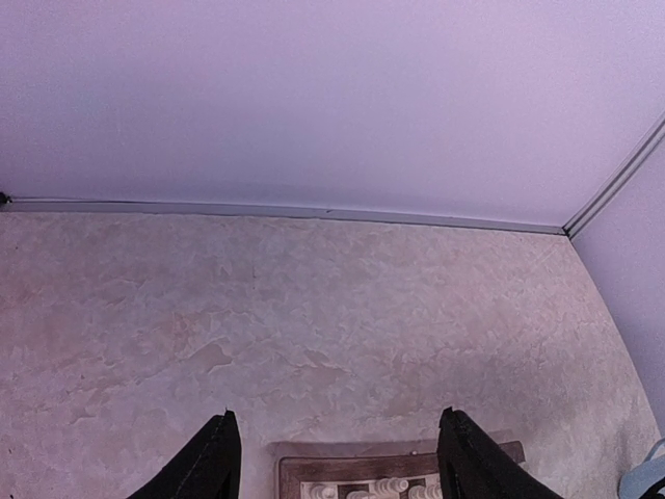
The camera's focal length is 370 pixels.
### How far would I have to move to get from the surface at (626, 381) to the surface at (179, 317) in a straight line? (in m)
0.77

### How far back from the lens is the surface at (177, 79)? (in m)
0.34

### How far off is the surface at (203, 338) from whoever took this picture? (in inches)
14

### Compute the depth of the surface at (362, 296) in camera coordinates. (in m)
0.46

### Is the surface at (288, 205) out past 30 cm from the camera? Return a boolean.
True

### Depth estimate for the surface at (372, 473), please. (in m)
0.30

